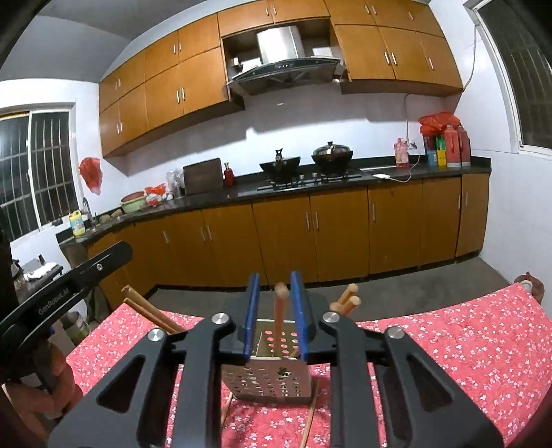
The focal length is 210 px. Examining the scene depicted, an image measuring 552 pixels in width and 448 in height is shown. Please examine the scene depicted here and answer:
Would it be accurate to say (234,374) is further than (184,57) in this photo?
No

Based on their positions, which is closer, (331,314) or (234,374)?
(331,314)

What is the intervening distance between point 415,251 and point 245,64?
215.4 centimetres

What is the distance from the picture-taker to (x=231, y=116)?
1.78 meters

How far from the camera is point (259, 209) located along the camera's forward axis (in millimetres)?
1402

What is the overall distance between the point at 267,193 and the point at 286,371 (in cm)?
120.9

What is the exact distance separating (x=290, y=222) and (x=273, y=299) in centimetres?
59.5

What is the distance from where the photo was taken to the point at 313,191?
1.31 metres

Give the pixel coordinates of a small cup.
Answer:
[526, 284]

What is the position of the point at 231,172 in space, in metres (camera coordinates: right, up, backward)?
(-0.405, 0.466, -1.879)

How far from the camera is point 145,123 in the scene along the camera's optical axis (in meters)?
1.53

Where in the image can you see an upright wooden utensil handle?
(280, 310)

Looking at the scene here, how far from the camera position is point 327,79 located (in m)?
1.49

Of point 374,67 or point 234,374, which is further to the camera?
point 374,67

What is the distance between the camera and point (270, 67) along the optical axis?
1195mm

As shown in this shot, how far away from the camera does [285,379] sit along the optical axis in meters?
0.22

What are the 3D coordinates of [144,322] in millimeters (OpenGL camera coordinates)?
(-364, -274, -464)

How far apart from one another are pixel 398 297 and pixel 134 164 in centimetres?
295.3

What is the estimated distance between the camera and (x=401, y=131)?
1561 mm
